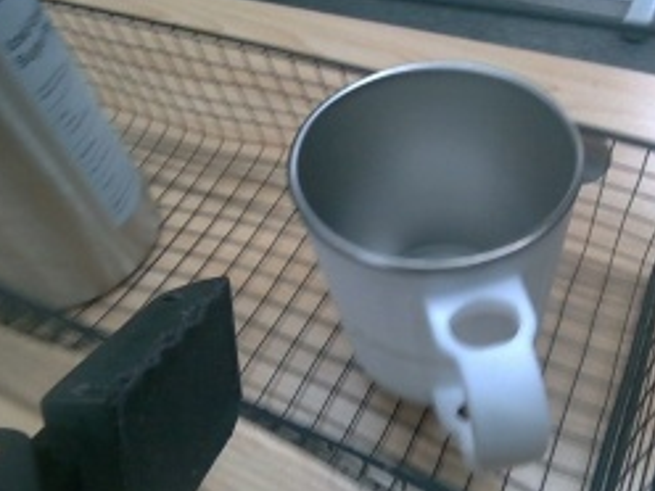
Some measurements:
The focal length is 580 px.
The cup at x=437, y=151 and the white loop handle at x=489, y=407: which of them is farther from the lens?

That would be the cup.

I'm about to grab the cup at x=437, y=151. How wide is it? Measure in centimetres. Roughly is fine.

Roughly 7 cm.

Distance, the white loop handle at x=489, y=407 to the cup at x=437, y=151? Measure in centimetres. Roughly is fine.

I get 12 cm.

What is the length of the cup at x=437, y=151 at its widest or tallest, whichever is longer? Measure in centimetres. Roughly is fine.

close to 12 cm

